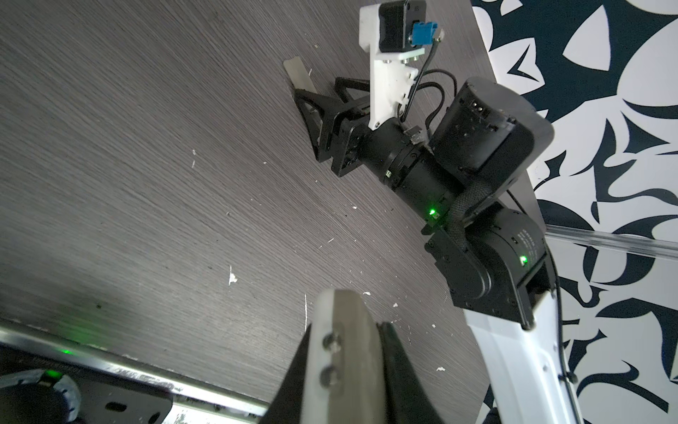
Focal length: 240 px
Pixel (156,320) appears at a camera distance of 9.1 inches.
The distance from the camera to pixel (365,190) is 14.2 inches.
Between pixel (590,84) and pixel (146,51), the greater distance from the camera belongs to pixel (590,84).
Between pixel (256,117) and pixel (156,320), the distance is 8.5 inches.
